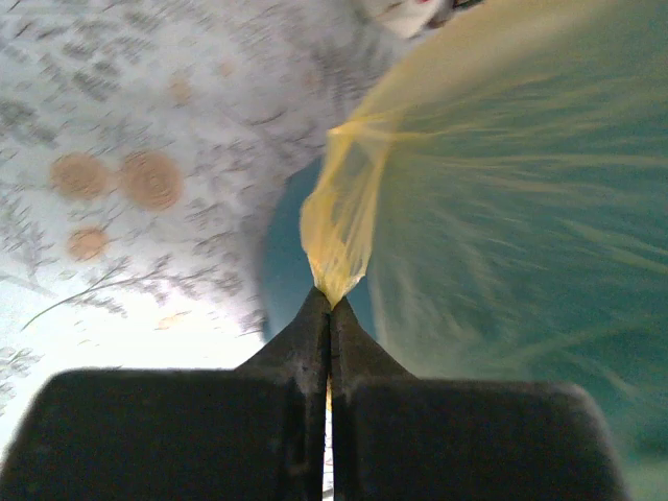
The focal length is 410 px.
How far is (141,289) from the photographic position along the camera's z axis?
0.834 ft

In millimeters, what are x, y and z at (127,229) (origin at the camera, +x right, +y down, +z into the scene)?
(-129, -17, 251)

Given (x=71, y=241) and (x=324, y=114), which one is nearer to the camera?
(x=71, y=241)

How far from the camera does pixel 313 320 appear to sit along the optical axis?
0.365 ft

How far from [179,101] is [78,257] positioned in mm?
121

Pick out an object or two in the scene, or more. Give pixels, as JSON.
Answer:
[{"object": "trash bag", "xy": [338, 224]}]

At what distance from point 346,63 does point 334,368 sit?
353mm

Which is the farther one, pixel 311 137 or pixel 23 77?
pixel 311 137

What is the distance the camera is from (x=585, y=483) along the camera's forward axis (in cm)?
3.0

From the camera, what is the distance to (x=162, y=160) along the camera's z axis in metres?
0.266

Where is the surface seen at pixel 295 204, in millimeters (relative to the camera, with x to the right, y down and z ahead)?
(-29, -41, 314)

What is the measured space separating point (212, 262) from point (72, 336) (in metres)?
0.094

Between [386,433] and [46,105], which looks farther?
[46,105]

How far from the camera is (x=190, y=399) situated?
0.109 ft

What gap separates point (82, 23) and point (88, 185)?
0.322 ft

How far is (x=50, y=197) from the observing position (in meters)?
0.227

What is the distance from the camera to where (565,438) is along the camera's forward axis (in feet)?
0.104

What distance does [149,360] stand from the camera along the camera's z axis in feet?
0.836
